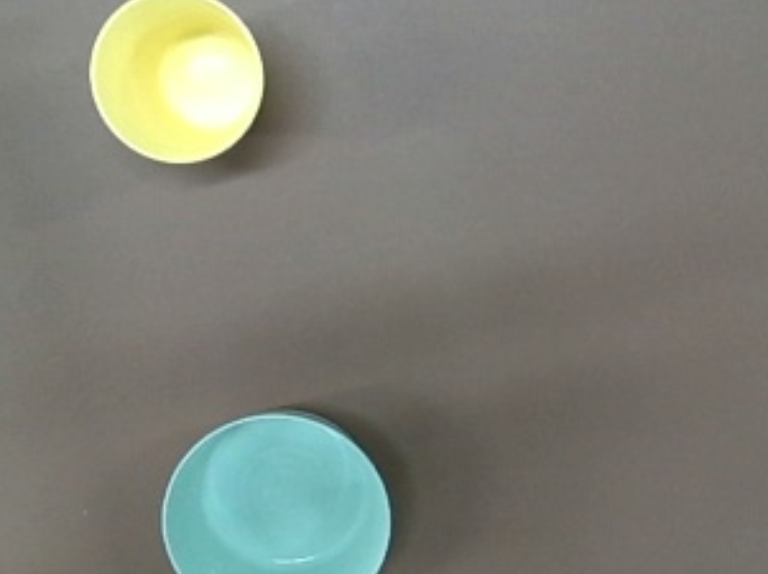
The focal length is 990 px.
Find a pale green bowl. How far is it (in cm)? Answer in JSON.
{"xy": [276, 521], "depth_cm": 55.6}
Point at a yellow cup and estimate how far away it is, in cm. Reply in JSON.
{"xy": [174, 70], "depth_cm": 50.6}
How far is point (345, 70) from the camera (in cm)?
51.3
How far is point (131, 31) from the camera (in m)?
0.467
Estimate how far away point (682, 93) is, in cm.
52.0
